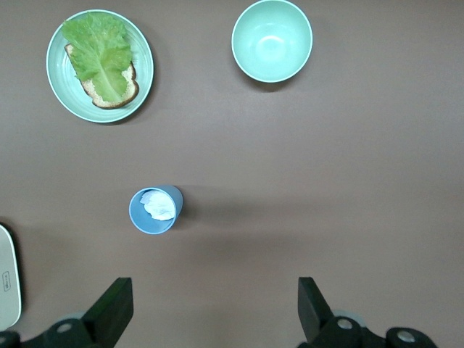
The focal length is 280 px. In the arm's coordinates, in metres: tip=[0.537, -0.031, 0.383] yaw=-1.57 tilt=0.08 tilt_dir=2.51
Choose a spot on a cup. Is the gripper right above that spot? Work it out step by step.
Cup: at (148, 225)
Where the gripper would land: (238, 178)
Gap right in the picture: about -0.158 m
Gap up in the picture: about -0.070 m
Picture right, in the arm's axes = (cos(yaw), sin(yaw)) = (cos(-1.57), sin(-1.57)) = (0.001, -1.000)
Picture up, in the arm's axes = (-sin(yaw), cos(yaw)) = (1.000, 0.001)
Move = gap right * picture right + gap up * picture up = -0.158 * (0.001, -1.000) + (-0.070) * (1.000, 0.001) = (-0.070, 0.158) m
New position = tip + move = (0.537, -0.031) + (-0.070, 0.158) = (0.467, 0.127) m
Distance to move = sqrt((-0.070)^2 + 0.158^2) = 0.173 m
Lined up (within 0.02 m)? 0.173 >= 0.02, so no
